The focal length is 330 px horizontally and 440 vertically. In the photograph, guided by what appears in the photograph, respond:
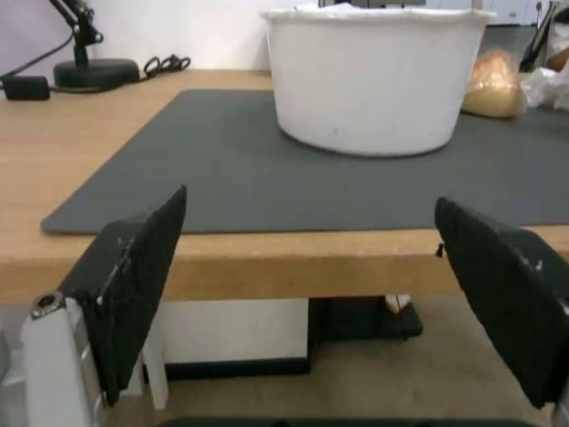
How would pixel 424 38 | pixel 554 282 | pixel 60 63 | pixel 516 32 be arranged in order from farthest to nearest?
pixel 516 32
pixel 60 63
pixel 424 38
pixel 554 282

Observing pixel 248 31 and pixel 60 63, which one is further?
pixel 248 31

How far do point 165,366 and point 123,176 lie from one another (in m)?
0.94

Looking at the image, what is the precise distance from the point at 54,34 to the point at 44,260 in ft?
2.56

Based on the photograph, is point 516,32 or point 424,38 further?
point 516,32

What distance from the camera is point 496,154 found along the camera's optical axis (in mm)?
318

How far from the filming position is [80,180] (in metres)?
0.27

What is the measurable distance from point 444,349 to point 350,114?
1.16 m

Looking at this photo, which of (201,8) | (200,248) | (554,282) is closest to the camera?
(554,282)

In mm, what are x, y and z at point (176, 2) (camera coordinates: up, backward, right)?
(380, -766, -259)

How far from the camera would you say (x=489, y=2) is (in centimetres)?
261.2

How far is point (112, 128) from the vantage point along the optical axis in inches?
15.07

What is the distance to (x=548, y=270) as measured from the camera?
3.15 inches

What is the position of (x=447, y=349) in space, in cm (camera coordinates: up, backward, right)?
(-38.0, -120.7, 60.9)

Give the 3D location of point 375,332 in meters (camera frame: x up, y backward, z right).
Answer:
(-0.331, -1.206, 0.339)

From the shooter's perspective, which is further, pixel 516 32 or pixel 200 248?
pixel 516 32

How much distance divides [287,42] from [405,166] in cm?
13.5

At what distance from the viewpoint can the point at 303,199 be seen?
24.2 centimetres

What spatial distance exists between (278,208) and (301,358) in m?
0.96

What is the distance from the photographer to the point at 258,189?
25.5 centimetres

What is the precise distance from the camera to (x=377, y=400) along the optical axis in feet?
3.44

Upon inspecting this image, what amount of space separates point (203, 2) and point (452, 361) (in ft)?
3.89

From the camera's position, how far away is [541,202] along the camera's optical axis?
9.59 inches
